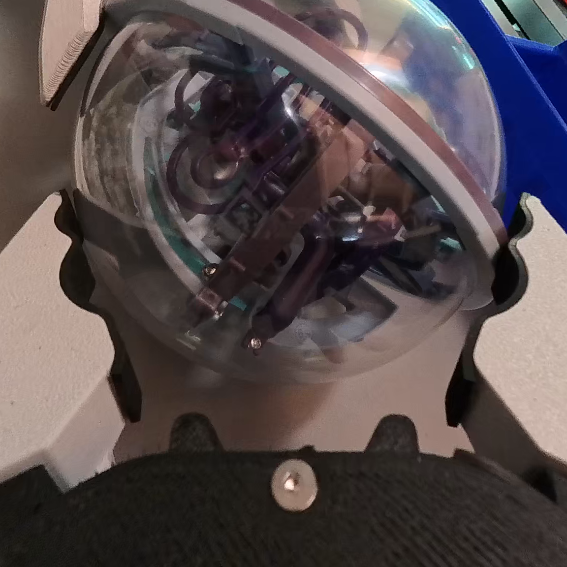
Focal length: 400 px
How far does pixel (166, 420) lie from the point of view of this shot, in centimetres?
Roughly 19.1cm.
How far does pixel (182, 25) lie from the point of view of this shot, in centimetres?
Roughly 9.4cm.
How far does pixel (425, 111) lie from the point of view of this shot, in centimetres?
Roughly 9.4cm.
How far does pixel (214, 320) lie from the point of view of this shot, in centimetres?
Roughly 12.1cm.
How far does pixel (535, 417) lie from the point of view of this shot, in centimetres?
Roughly 6.5cm.
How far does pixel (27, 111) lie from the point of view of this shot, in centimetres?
Roughly 21.3cm.
